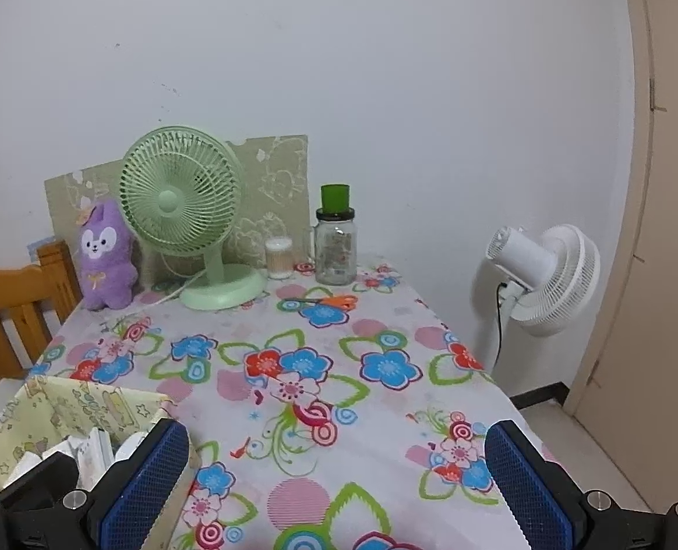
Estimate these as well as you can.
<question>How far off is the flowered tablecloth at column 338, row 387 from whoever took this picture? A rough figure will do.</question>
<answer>0.42 m.</answer>
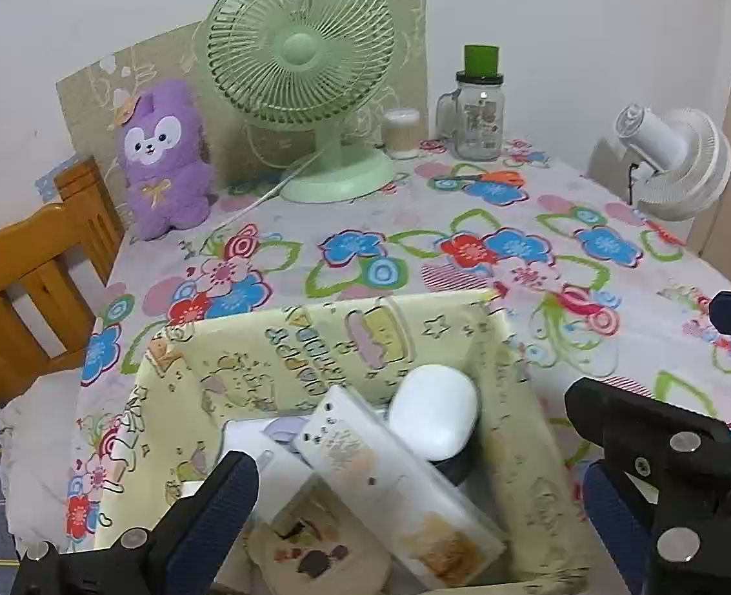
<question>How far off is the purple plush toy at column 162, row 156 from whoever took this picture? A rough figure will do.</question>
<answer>0.47 m.</answer>
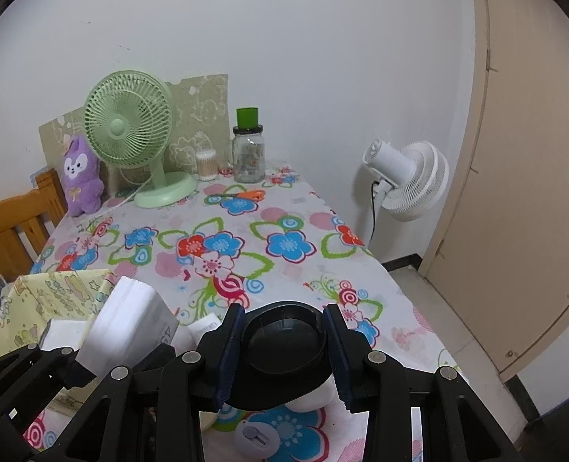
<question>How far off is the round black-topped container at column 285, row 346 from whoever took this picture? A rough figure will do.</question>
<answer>0.11 m.</answer>
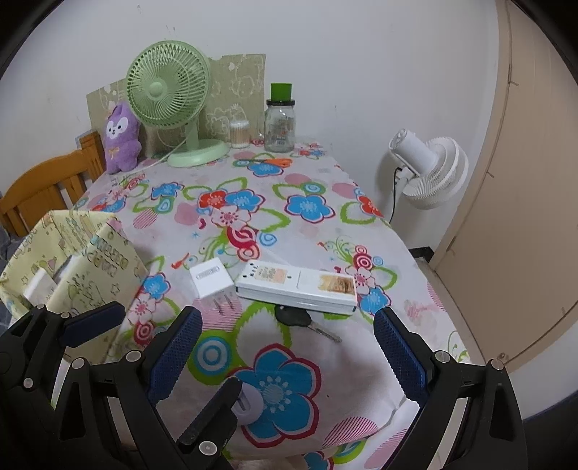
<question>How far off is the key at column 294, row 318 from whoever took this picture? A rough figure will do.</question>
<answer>0.21 m.</answer>
